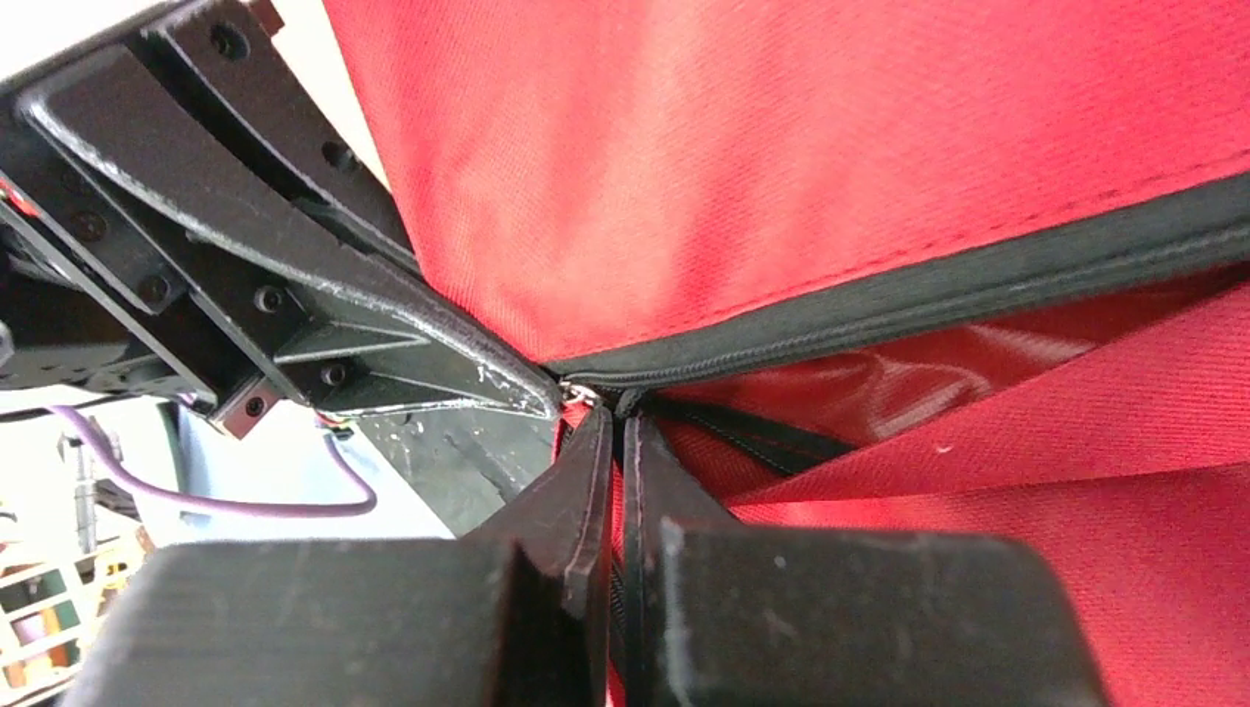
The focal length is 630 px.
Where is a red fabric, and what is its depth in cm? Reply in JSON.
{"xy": [714, 153], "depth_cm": 11.1}
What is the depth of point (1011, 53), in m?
0.087
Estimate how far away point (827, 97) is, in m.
0.101
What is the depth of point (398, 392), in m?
0.180
